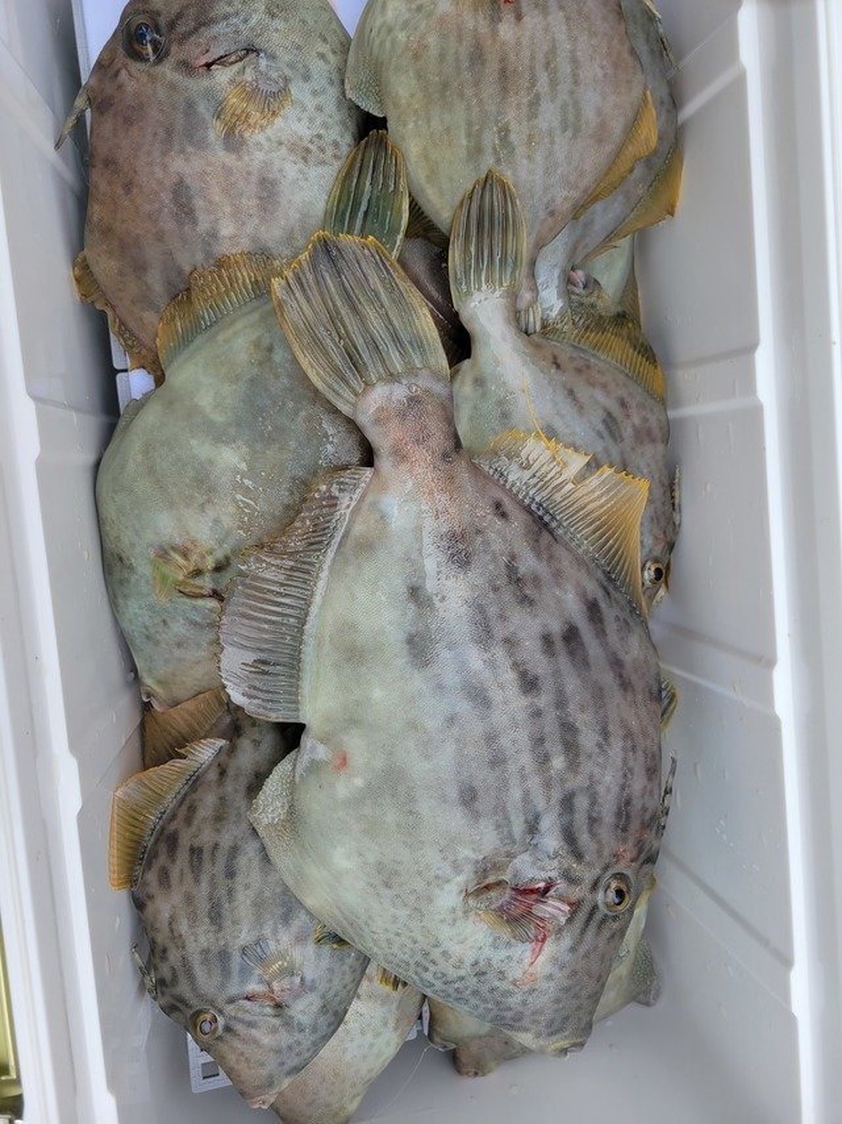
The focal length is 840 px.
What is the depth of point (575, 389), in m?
0.423
